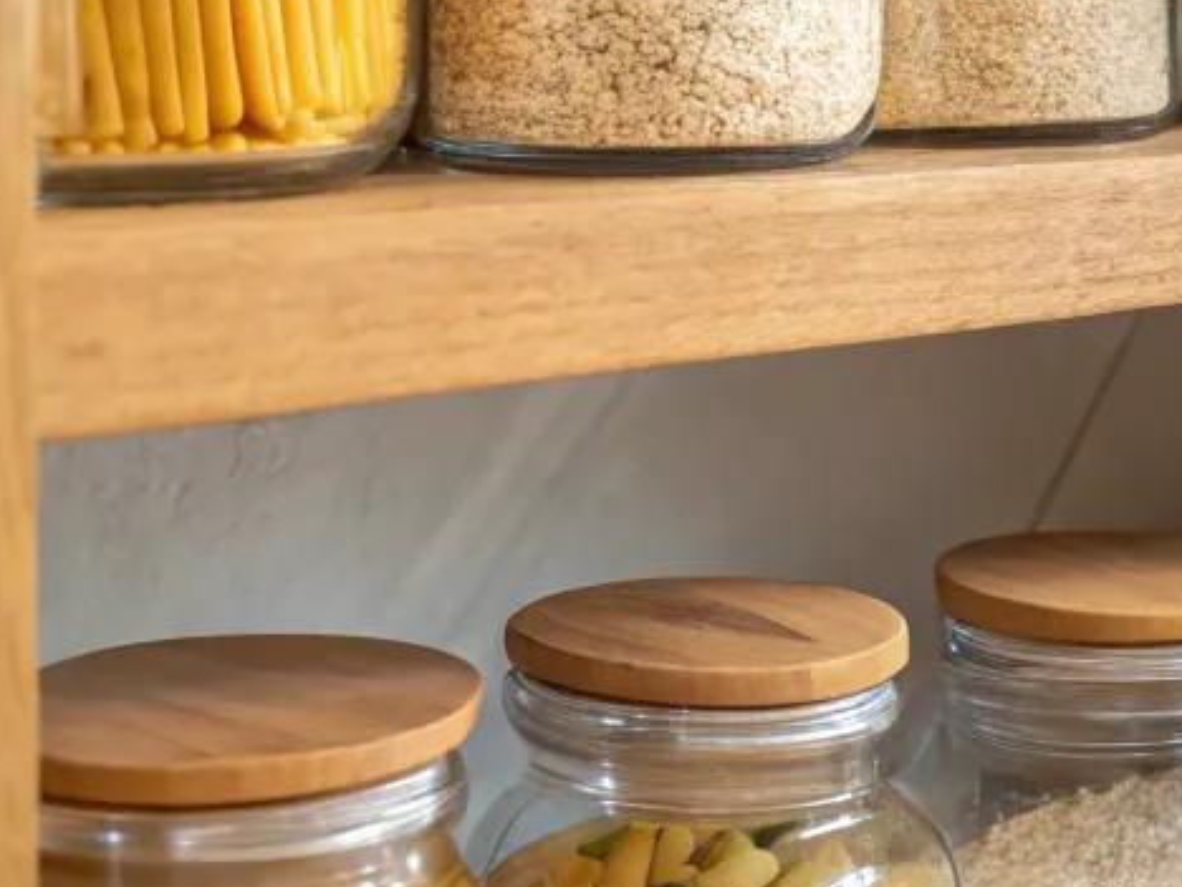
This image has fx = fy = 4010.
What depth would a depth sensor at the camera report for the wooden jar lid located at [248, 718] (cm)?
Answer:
83.1
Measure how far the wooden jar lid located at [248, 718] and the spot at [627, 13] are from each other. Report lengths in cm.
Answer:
16.6
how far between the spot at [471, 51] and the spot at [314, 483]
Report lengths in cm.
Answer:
32.0
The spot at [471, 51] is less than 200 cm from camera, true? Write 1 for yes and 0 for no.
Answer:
1
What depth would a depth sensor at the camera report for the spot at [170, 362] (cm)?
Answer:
71.1
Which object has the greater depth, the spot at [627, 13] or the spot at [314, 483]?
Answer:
spot at [314, 483]
